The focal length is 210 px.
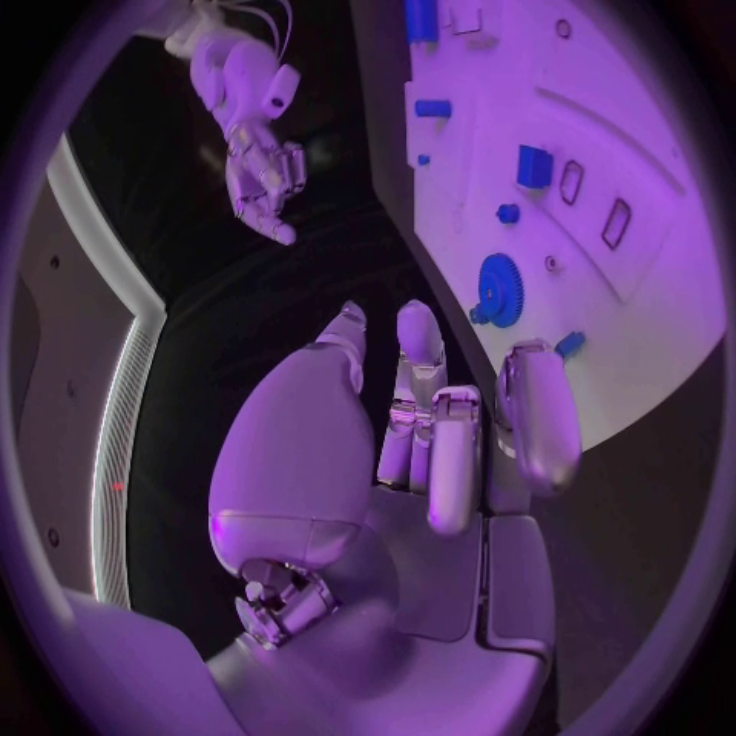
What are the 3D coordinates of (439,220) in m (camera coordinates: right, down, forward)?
(0.099, -0.175, 0.269)

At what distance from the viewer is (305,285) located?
0.803m

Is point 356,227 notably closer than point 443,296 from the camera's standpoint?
No

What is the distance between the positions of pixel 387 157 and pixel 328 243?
0.575 m

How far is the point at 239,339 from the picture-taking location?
0.753 m

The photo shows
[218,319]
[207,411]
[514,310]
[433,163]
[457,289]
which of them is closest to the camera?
[514,310]

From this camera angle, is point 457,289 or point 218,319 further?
point 218,319

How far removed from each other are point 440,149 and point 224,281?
1.203m

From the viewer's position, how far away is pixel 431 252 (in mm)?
328

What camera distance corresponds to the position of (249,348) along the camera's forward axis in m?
0.724

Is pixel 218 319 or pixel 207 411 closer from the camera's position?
pixel 207 411

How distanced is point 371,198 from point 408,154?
0.839 meters

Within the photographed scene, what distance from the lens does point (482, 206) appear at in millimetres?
174

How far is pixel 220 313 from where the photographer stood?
85.2cm

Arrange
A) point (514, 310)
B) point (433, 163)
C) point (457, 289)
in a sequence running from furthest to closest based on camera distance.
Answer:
point (457, 289), point (433, 163), point (514, 310)

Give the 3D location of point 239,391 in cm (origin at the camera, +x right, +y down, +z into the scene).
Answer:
(-47.0, 6.8, 65.5)

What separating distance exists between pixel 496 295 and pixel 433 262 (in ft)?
0.589

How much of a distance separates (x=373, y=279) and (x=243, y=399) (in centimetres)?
58.8

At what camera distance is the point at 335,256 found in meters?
0.847

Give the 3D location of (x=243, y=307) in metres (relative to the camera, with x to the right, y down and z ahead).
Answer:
(-0.586, -0.221, 0.828)

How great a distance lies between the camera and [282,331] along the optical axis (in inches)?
28.60

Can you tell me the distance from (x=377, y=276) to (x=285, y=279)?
409 mm

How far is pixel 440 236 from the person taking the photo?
0.923 ft
